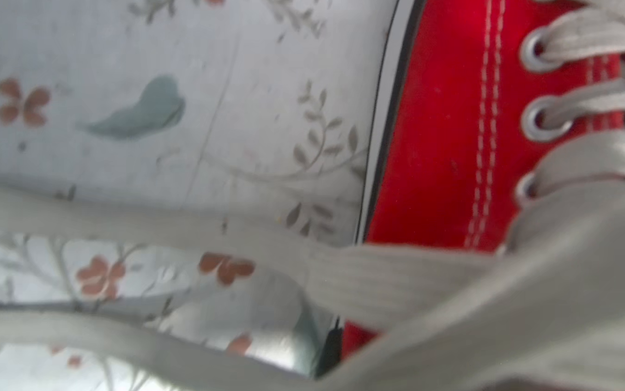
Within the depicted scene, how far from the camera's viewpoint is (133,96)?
0.308 feet

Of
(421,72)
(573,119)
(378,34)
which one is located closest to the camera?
(573,119)

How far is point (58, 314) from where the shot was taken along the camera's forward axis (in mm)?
102

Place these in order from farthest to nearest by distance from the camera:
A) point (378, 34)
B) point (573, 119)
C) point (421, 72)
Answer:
point (378, 34), point (421, 72), point (573, 119)

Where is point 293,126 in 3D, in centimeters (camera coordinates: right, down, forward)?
(-0.6, -2.2, 10.3)

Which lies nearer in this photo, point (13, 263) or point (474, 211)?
point (474, 211)

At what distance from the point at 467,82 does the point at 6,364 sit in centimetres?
14.6

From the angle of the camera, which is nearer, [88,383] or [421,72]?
[421,72]

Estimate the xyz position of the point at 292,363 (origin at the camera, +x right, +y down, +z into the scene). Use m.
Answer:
(-0.006, 0.056, 0.118)

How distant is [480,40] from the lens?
0.071m

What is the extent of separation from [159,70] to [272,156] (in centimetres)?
4.0

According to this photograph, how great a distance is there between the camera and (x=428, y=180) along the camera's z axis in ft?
0.248

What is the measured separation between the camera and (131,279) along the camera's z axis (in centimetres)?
10.4

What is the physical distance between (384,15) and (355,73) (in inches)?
0.84

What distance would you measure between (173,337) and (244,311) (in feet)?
0.073

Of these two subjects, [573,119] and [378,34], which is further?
[378,34]

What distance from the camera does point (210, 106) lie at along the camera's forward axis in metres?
0.097

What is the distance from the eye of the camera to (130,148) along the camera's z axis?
9.6 cm

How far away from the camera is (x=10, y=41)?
8.7 centimetres

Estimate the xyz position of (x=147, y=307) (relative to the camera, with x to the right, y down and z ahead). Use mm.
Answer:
(-50, 32, 106)

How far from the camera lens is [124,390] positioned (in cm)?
11.0

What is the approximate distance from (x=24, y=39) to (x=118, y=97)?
2.4cm

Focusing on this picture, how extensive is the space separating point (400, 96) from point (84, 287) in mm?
107
